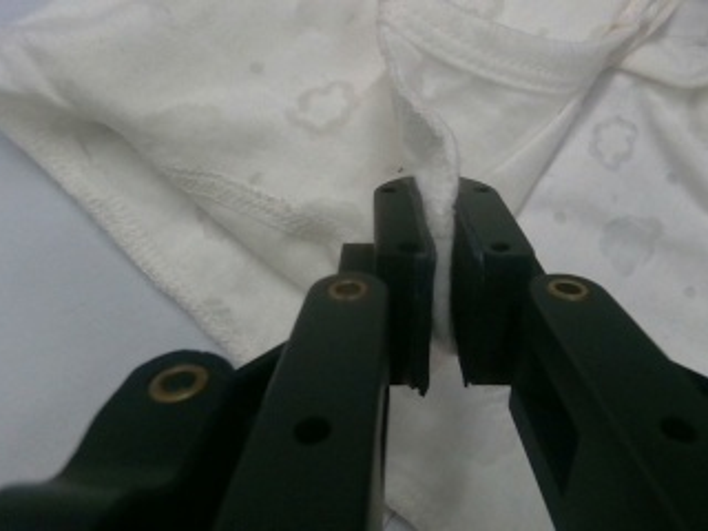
The garment at <647, 167> appears at a camera distance of 127 mm.
The distance between the lens and the surface at <91, 36> is 114 mm.
A string stretched from the surface at <215, 330> to the garment at <647, 167> would measure 123 mm.
The distance from the camera to the surface at <9, 328> comes out to 114 mm.
Along the camera's viewing axis, the surface at <38, 58> is 113 mm out.
